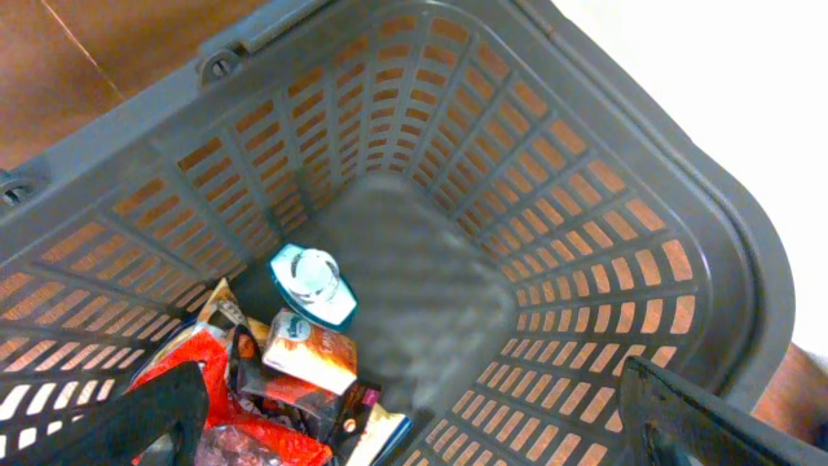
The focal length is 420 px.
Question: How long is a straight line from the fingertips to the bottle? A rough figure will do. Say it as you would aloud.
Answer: sixteen centimetres

